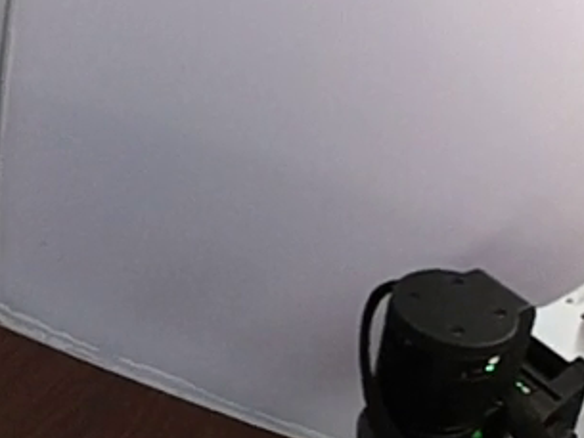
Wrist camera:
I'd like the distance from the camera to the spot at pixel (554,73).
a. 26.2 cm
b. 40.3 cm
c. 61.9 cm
c
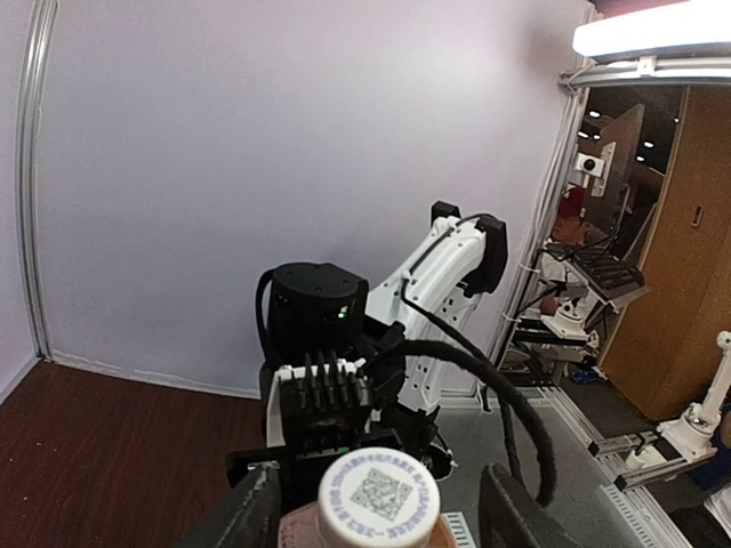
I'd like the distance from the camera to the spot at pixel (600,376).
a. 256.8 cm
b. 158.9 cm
a
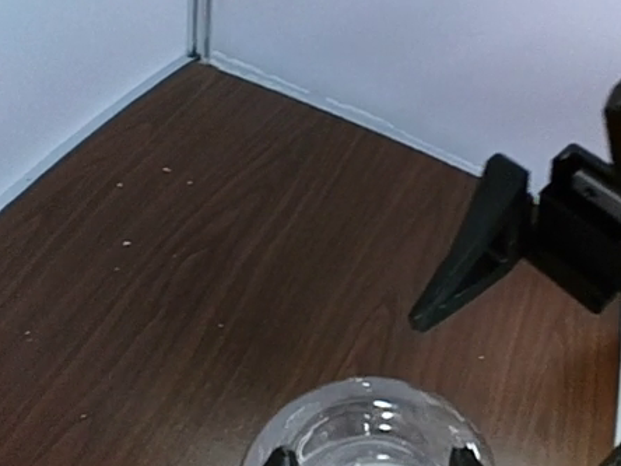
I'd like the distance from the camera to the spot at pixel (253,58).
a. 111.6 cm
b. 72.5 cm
b
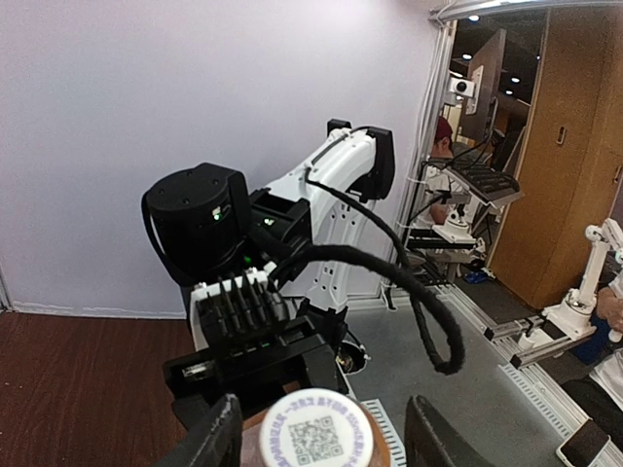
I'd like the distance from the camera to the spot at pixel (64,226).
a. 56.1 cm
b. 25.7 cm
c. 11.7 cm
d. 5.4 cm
a
